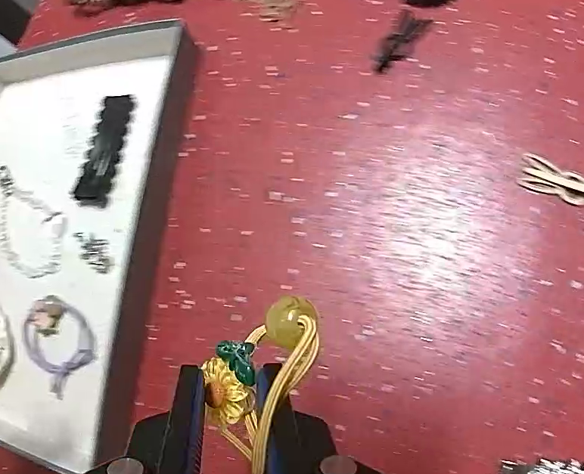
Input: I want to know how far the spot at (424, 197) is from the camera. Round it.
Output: 25 cm
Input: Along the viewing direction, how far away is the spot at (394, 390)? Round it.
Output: 22 cm
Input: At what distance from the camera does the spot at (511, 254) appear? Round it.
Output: 23 cm
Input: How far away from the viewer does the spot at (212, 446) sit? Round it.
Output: 24 cm
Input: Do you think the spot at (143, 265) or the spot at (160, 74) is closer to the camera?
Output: the spot at (143, 265)
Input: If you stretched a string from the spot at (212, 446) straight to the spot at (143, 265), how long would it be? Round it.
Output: 11 cm
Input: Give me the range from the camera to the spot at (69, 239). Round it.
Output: 29 cm
